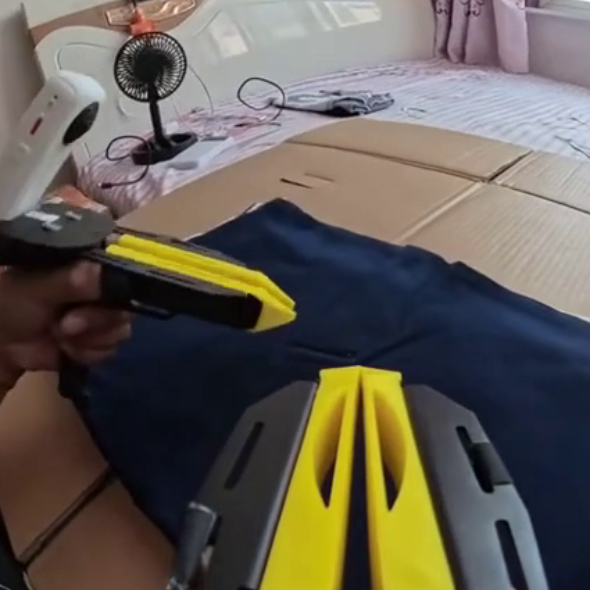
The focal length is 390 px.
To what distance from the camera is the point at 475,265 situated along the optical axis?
70.2 cm

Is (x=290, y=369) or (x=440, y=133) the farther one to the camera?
(x=440, y=133)

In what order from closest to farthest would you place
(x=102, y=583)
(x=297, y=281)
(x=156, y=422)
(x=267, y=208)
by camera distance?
(x=102, y=583)
(x=156, y=422)
(x=297, y=281)
(x=267, y=208)

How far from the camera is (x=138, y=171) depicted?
169.3 centimetres

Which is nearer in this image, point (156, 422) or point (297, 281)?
point (156, 422)

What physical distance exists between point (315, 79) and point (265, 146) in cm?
161.3

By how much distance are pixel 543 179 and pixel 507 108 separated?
1.375m

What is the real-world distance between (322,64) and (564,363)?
324.7 cm

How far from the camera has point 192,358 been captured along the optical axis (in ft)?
1.967

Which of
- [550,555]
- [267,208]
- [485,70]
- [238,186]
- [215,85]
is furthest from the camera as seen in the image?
[485,70]

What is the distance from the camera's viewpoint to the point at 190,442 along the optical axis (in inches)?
18.83

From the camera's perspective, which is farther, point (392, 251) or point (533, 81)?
point (533, 81)

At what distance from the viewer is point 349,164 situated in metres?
1.250

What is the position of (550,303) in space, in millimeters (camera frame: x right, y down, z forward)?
(435, -2, 584)

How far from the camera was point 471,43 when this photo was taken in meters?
3.550

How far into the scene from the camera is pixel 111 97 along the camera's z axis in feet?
6.631

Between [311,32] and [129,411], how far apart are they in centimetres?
325.5

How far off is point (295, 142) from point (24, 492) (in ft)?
4.813

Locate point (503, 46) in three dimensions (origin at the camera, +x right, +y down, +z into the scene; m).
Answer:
(1.952, -2.659, 3.294)

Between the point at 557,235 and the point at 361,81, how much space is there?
2.484 meters

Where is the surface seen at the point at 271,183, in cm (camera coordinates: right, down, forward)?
(-7.7, -34.2, 120.8)

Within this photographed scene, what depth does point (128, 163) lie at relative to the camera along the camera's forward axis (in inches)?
71.46

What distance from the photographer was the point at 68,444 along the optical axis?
0.548m
